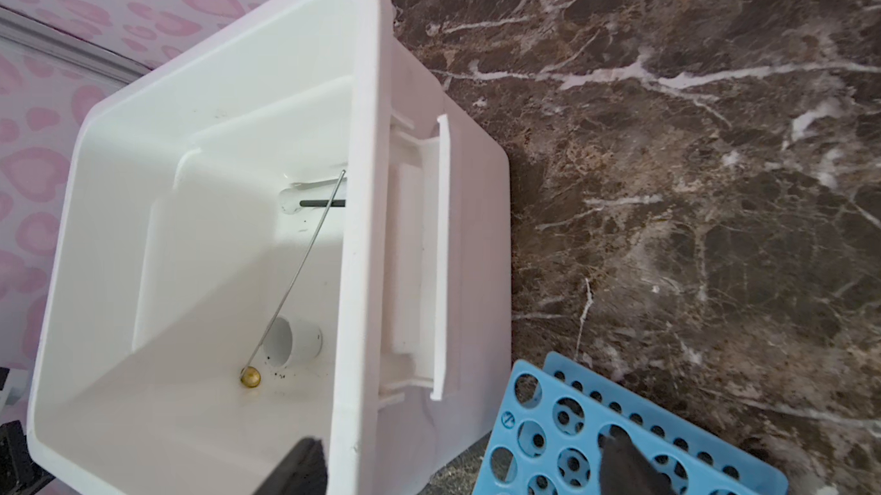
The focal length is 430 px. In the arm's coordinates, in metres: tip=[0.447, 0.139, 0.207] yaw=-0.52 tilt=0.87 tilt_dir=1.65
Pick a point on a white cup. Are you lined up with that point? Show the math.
White cup: pixel (295, 342)
Spot straight below the gripper: (638, 372)
Gap right in the picture ≈ -0.264 m
Gap up in the picture ≈ 0.011 m
Picture right, in the arm's axes = (cos(yaw), sin(yaw)) = (cos(-0.52), sin(-0.52)) = (0.868, -0.497)
Picture up, in the arm's axes = (-sin(yaw), cos(yaw)) = (0.497, 0.868)
Move = gap right · picture right + gap up · picture up = -0.264 · (0.868, -0.497) + 0.011 · (0.497, 0.868) = (-0.224, 0.141) m
Target = tip + move = (0.447, 0.139) + (-0.224, 0.141) = (0.223, 0.280) m
Distance to move = √((-0.224)² + 0.141²) = 0.265 m
Lined up (within 0.02 m)? 0.265 ≥ 0.02, so no
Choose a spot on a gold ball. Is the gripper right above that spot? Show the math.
Gold ball: pixel (250, 378)
Spot straight below the gripper: (638, 372)
Gap right in the picture ≈ -0.348 m
Gap up in the picture ≈ -0.022 m
Picture right, in the arm's axes = (cos(yaw), sin(yaw)) = (cos(-0.52), sin(-0.52)) = (0.868, -0.497)
Picture up, in the arm's axes = (-sin(yaw), cos(yaw)) = (0.497, 0.868)
Move = gap right · picture right + gap up · picture up = -0.348 · (0.868, -0.497) + (-0.022) · (0.497, 0.868) = (-0.313, 0.154) m
Target = tip + move = (0.447, 0.139) + (-0.313, 0.154) = (0.134, 0.293) m
Distance to move = √((-0.313)² + 0.154²) = 0.349 m
Lined up (within 0.02 m)? 0.349 ≥ 0.02, so no
